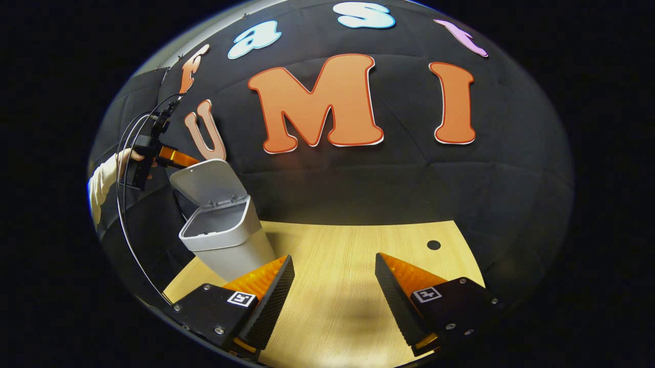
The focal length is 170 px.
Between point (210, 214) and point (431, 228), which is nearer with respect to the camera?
point (210, 214)

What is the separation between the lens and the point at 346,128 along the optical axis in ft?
1.66

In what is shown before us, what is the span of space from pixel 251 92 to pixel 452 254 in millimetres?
1096

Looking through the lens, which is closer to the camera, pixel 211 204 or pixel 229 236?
pixel 229 236

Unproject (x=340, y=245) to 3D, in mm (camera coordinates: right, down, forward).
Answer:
(59, 309, 747)

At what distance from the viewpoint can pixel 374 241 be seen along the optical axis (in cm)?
72.5

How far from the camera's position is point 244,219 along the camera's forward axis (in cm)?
40.3

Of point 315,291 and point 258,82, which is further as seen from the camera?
point 315,291

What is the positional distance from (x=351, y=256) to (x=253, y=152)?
25.80 inches

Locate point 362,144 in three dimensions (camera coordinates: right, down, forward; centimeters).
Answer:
(11.6, -16.6, 53.3)

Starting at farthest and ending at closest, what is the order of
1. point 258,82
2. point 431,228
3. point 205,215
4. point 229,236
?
point 431,228 > point 205,215 > point 258,82 > point 229,236

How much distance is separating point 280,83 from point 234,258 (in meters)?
0.65

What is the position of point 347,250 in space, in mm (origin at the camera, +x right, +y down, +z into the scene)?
(87, 322, 707)

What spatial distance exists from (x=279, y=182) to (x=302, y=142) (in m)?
0.24

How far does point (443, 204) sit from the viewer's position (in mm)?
622

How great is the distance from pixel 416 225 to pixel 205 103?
48.38 inches

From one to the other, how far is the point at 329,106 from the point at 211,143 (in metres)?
0.59

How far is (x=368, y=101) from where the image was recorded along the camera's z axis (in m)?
0.44

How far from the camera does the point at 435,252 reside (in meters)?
0.56

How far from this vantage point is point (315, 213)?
0.78 m

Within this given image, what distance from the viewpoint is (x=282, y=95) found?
1.499 feet

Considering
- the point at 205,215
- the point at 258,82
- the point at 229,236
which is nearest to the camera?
the point at 229,236

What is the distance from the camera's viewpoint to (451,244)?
22.45 inches
